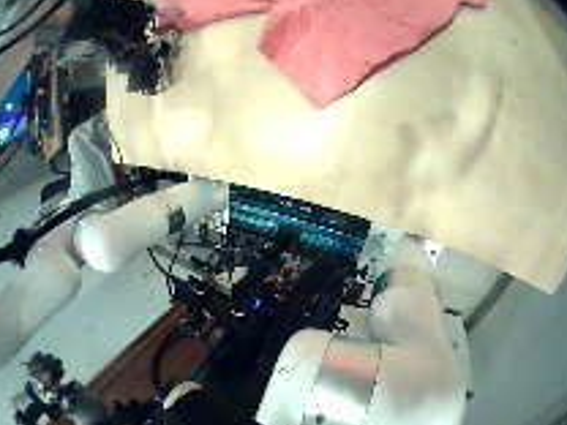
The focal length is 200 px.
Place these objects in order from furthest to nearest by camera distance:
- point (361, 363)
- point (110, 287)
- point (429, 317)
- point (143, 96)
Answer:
point (110, 287) → point (143, 96) → point (429, 317) → point (361, 363)

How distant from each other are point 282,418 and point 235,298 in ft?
0.645

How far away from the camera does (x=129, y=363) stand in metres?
0.932

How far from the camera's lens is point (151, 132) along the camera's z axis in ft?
1.531

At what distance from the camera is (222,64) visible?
329 mm

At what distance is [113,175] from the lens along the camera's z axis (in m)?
0.996

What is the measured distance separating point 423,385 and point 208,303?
25.7cm

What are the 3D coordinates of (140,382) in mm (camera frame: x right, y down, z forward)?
(-935, 1075, 849)

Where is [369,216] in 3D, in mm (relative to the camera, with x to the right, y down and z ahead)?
(139, 4, 322)

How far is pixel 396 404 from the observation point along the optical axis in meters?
0.091

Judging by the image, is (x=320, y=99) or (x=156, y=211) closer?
(x=320, y=99)

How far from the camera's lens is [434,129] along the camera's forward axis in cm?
23.7

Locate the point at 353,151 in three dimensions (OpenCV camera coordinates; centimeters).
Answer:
(10.3, -9.3, 29.9)

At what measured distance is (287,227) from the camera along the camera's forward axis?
18.10 inches

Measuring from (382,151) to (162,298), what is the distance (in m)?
1.946

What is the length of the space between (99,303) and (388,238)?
7.087 ft

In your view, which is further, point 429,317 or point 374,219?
point 374,219

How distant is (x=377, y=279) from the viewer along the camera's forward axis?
26.9 cm

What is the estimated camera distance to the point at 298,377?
125mm

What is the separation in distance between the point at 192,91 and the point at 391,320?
510 mm

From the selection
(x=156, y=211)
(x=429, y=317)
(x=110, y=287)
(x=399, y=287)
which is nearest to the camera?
(x=429, y=317)

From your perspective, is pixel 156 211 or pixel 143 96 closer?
pixel 156 211

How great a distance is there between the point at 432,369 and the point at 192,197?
466 mm
